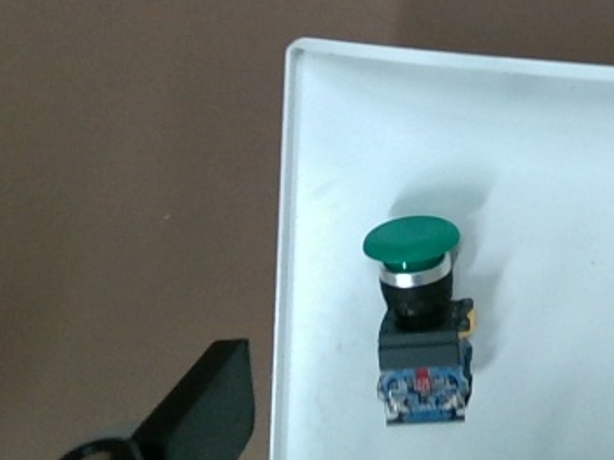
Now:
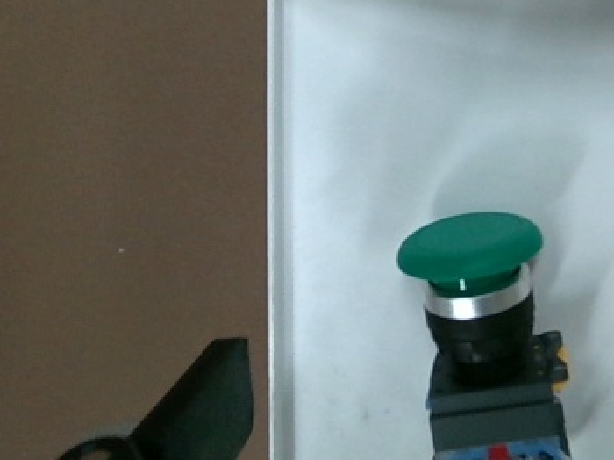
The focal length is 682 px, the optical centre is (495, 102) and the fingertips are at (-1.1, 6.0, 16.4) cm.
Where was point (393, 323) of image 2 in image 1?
[360, 285]
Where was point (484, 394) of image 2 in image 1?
[414, 336]
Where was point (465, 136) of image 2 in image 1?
[418, 163]
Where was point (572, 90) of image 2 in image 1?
[492, 139]
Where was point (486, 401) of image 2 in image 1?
[415, 340]
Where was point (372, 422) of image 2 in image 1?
[343, 350]
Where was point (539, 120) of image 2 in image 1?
[467, 156]
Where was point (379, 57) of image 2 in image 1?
[362, 106]
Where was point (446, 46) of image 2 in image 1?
[408, 102]
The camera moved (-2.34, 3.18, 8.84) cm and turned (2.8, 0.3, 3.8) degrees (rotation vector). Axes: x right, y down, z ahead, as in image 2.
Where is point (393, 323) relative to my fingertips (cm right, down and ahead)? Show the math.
In image 1: (360, 285)
Lens distortion: small
Corrected for the turn = (360, 285) rotated by (-2.8, -0.3, -3.8) degrees = (368, 330)
Disparity in x = 368 - 393 = -25 px
Pixels from centre = 368 - 495 = -127 px
Depth = (focal length · move right - pixels from centre · move ahead) / disparity = (682 · (-2.34) - (-127) · 8.84) / (-25) = (-1595.88 - (-1122.68)) / (-25) = -473.2 / (-25) = 18.9 cm
Right of the camera = (x - centre x) · depth / focal length = (393 - 495) · 18.9 / 682 = -2.8 cm
Down from the camera = (y - centre y) · depth / focal length = (323 - 102) · 18.9 / 682 = 6.1 cm
From the fingertips = (right, down, depth) - fingertips = (-2.8, 6.1, 18.9) - (-1.1, 6.0, 16.4) = (-1.7, 0.1, 2.5) cm
Is that point where the fingertips would close? no
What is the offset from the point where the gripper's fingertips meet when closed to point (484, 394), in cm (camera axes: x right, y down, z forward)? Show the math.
In image 1: (414, 336)
Lens distortion: small
Corrected for the turn = (414, 336) rotated by (-2.8, -0.3, -3.8) degrees = (426, 379)
Disparity in x = 426 - 484 = -58 px
Pixels from centre = 426 - 495 = -69 px
Depth = (focal length · move right - pixels from centre · move ahead) / disparity = (682 · (-2.34) - (-69) · 8.84) / (-58) = (-1595.88 - (-609.96)) / (-58) = -985.92 / (-58) = 17.0 cm
Right of the camera = (x - centre x) · depth / focal length = (484 - 495) · 17.0 / 682 = -0.3 cm
Down from the camera = (y - centre y) · depth / focal length = (394 - 102) · 17.0 / 682 = 7.3 cm
From the fingertips = (right, down, depth) - fingertips = (-0.3, 7.3, 17.0) - (-1.1, 6.0, 16.4) = (0.8, 1.3, 0.6) cm
Is that point where the fingertips would close? maybe
